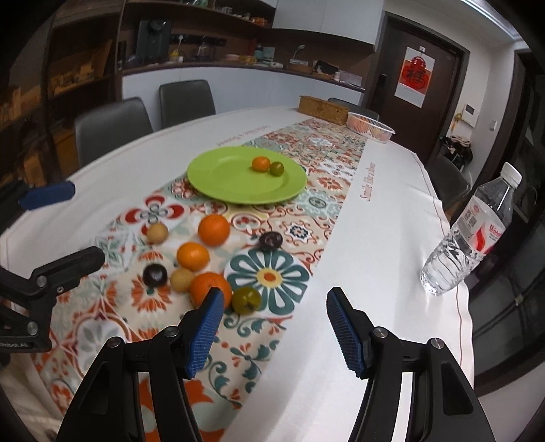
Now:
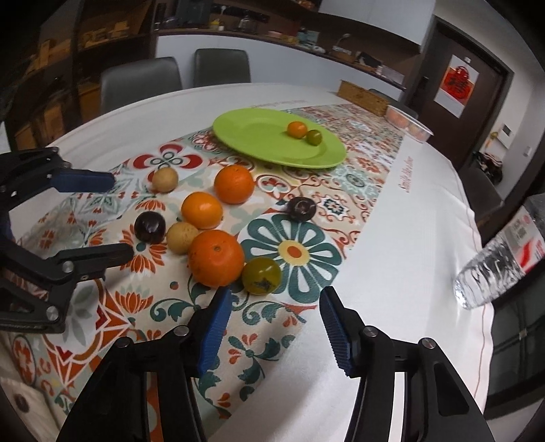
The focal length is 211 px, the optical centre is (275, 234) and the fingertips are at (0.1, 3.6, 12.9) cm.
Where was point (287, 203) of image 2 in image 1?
[259, 237]
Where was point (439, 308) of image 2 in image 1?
[406, 302]
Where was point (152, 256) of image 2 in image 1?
[161, 297]
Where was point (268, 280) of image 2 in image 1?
[251, 303]
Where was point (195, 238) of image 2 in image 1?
[192, 279]
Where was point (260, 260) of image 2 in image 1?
[243, 289]
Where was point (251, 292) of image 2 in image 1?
[240, 313]
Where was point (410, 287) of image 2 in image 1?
[374, 288]
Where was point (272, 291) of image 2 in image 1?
[256, 310]
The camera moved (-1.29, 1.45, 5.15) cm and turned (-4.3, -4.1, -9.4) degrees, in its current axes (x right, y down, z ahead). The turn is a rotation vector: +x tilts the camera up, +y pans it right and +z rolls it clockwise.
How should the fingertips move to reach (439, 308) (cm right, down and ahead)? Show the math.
In image 1: (406, 302)
Lens distortion: too large to triangulate
Estimated depth ~ 17.9 cm
Right of the camera ~ 19.2 cm
Down from the camera ~ 8.8 cm
Offset = (right, down, depth) - fingertips = (19.2, 8.8, 17.9) - (0.1, 3.6, 12.9) = (19.1, 5.2, 5.0) cm
Between the fingers? no
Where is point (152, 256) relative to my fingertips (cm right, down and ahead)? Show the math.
In image 1: (161, 297)
Lens distortion: too large to triangulate
Estimated depth ~ 15.1 cm
Right of the camera ~ -10.2 cm
Down from the camera ~ 1.8 cm
Offset = (right, down, depth) - fingertips = (-10.2, 1.8, 15.1) - (0.1, 3.6, 12.9) = (-10.3, -1.8, 2.2) cm
Between the fingers? no
